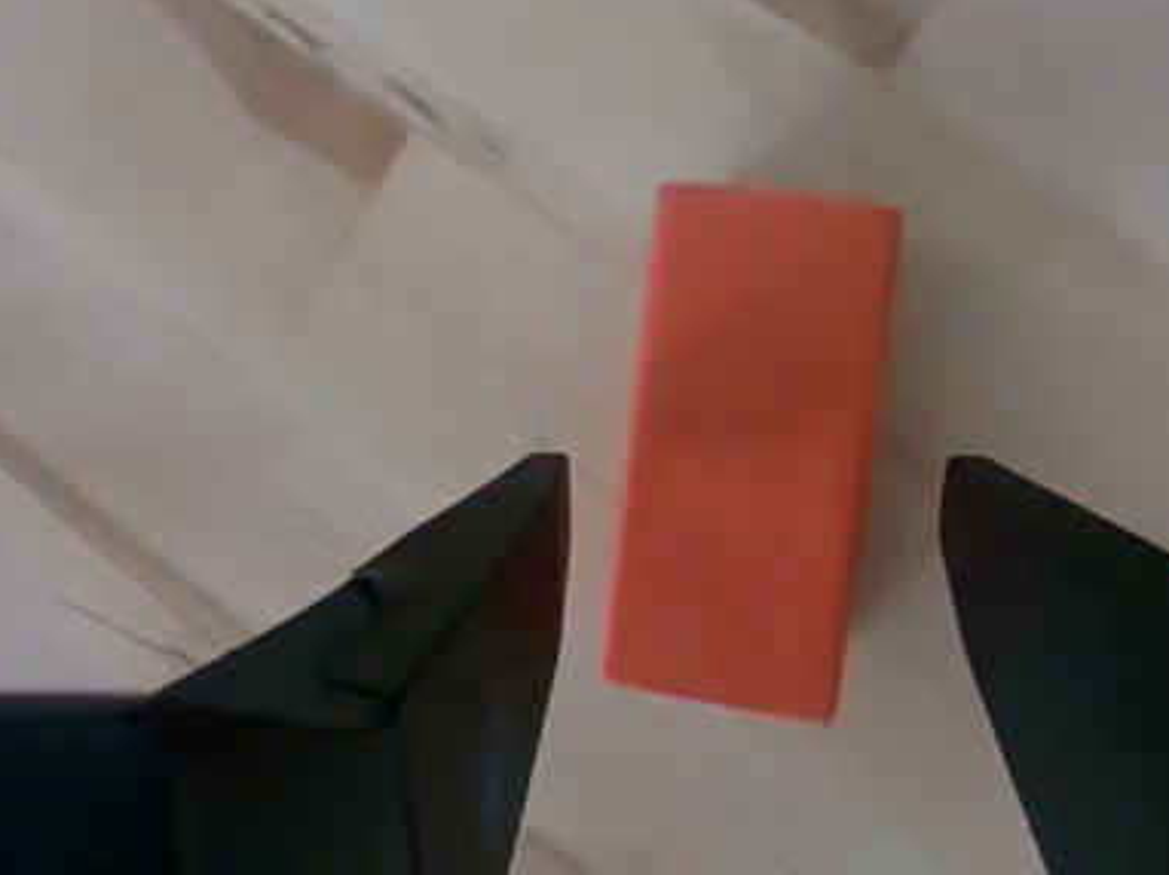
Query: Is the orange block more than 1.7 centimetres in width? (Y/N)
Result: Y
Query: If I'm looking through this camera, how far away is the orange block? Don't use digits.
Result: eleven centimetres
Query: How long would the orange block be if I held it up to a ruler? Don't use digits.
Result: six centimetres
